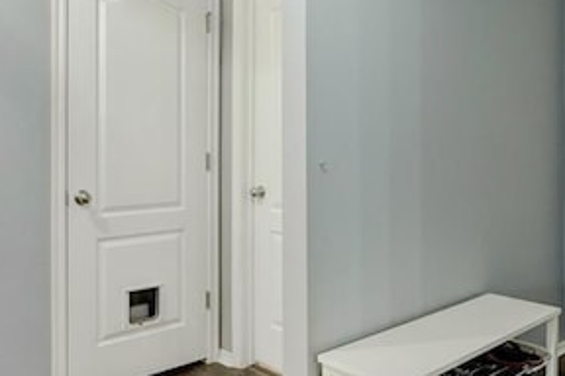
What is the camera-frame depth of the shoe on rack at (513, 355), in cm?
238.1
